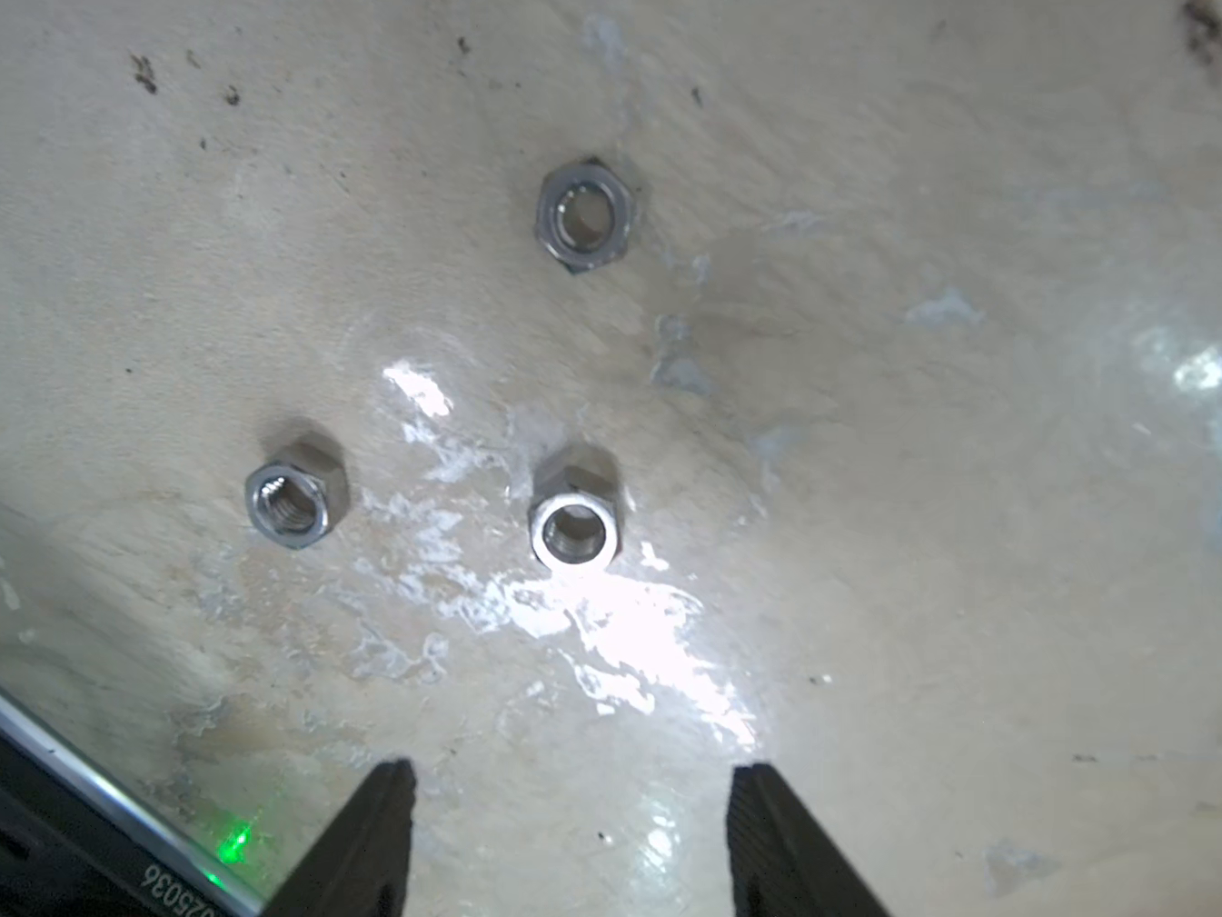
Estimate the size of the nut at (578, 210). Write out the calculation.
True size ≈ 1.7 cm
Edge pixels: (546, 177), (622, 254)
Apparent size = sqrt((622 - 546)^2 + (254 - 177)^2) = 108 px
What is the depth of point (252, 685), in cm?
15.4
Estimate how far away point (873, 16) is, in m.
0.097
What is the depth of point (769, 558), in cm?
12.9
